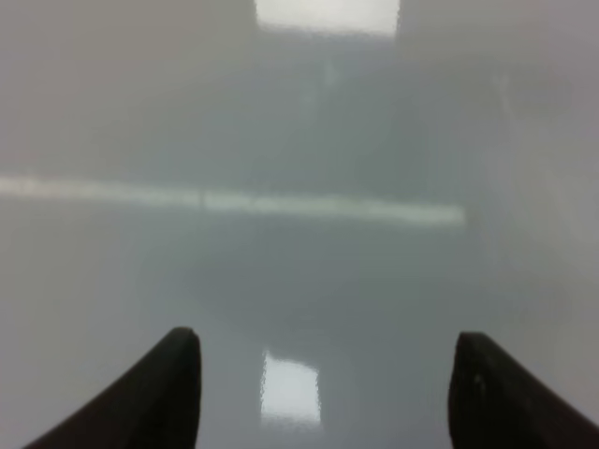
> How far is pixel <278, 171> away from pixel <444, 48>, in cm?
~10.7 centimeters
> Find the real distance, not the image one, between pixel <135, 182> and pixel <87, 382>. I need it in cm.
~10.1 centimeters
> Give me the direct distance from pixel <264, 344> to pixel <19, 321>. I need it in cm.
~12.2 centimeters
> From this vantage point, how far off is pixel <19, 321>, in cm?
~28.4 centimeters
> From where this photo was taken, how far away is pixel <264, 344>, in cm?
~27.8 centimeters
